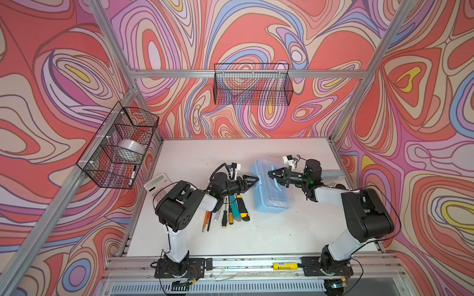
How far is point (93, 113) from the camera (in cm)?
70.3
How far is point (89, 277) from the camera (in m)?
0.67
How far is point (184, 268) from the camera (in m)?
0.67
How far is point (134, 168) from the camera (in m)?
0.76
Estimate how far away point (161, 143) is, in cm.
124.6
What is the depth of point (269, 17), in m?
0.78
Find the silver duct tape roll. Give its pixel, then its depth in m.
(133, 151), 0.714 m
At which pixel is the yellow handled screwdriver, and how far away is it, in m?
(231, 216), 0.874 m
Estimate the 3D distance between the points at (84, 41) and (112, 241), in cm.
80.8
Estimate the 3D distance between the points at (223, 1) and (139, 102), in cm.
66.6
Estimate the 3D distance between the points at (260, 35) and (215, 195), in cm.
75.1
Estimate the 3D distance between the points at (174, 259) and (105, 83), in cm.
76.5
